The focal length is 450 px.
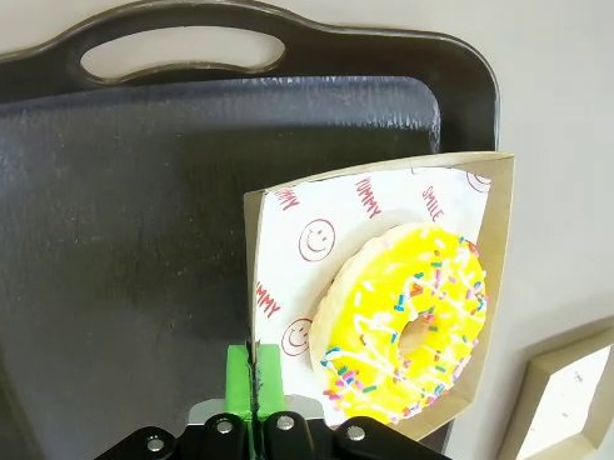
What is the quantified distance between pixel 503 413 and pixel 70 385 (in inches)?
12.47

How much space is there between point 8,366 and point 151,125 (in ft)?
0.518

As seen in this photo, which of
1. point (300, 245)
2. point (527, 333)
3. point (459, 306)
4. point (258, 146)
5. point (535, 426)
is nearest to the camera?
point (300, 245)

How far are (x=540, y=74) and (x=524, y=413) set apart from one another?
0.249 m

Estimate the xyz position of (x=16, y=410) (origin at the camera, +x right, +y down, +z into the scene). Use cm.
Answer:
(-17.0, 10.9, 21.5)

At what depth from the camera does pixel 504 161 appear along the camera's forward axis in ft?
0.651

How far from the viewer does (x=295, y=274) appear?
0.164 metres

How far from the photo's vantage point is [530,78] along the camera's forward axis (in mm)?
238

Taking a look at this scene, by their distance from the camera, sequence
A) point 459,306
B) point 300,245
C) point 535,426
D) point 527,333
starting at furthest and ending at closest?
point 535,426
point 527,333
point 459,306
point 300,245

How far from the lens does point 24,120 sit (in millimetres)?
175

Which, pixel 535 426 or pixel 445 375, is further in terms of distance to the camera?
pixel 535 426

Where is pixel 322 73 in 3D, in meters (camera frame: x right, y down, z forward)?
(0.008, -0.073, 0.204)

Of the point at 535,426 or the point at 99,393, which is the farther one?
the point at 535,426

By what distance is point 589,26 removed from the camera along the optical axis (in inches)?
9.43

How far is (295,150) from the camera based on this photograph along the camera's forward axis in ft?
0.704

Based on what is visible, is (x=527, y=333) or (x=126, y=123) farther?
(x=527, y=333)

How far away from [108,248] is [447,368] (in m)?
0.169

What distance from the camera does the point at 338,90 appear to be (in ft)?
0.690

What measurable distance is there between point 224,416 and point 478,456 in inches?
12.73

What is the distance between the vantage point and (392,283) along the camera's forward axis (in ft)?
0.557

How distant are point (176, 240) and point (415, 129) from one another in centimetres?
13.3

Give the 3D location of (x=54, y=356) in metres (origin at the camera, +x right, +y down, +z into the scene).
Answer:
(-0.136, 0.070, 0.212)

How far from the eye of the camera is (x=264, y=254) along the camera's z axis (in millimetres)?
155
